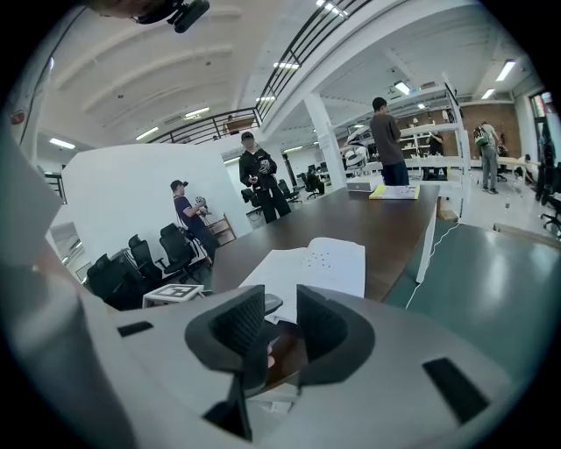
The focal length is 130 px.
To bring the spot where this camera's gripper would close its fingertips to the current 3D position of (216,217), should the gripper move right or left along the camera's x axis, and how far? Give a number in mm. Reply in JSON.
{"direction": "left", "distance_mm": 1271}

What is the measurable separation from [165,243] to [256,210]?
11.612ft

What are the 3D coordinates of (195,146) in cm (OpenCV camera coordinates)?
(-172.5, -152.7, 219.7)

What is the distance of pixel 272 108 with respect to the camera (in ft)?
9.52

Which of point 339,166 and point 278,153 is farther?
point 278,153

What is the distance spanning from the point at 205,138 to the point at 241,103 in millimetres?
2861

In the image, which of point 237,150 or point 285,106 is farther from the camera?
point 237,150

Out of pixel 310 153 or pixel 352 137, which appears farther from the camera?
pixel 310 153

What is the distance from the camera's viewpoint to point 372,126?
1.24 m

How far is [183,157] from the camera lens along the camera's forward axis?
2110mm

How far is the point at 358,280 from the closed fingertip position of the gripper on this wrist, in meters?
0.24

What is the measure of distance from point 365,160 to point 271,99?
11.327 feet

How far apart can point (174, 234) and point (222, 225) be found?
938 millimetres

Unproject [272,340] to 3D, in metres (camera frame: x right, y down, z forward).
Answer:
(-0.017, 0.237, 0.214)

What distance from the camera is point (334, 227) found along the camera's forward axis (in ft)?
1.82

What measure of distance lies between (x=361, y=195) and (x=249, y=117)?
5.04 metres

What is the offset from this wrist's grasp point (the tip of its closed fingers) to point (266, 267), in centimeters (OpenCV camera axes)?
(-4.1, 10.8, 34.8)

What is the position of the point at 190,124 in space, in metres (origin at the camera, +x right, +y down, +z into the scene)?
(-2.853, -3.099, 3.169)

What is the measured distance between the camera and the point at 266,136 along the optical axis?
13.421 feet

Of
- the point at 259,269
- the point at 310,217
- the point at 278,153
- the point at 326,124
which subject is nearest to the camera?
the point at 259,269

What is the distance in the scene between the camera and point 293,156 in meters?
5.89

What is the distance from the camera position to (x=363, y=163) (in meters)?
2.06

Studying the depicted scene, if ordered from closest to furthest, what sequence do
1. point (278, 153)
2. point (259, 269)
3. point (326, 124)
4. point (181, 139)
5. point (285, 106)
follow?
point (259, 269) → point (326, 124) → point (285, 106) → point (181, 139) → point (278, 153)

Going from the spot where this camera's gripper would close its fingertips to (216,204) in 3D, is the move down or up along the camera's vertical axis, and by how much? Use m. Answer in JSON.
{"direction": "up", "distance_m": 0.409}

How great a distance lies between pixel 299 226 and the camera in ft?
2.31

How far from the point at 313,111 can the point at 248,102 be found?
14.995ft

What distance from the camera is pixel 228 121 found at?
365.8cm
